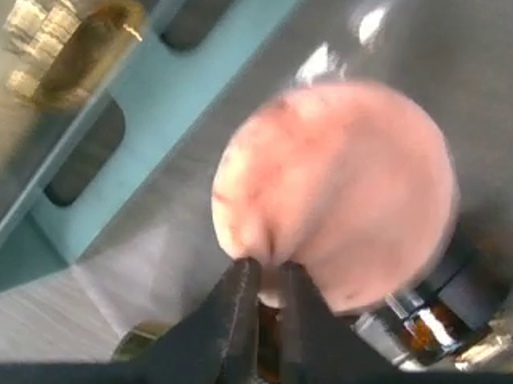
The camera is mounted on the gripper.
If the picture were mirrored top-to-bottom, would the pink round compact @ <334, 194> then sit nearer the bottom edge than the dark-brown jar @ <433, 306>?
yes
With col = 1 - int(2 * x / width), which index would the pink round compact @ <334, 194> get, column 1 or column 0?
column 0
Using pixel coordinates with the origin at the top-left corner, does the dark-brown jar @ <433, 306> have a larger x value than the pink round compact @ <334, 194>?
yes
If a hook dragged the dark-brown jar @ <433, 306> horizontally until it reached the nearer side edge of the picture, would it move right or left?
right
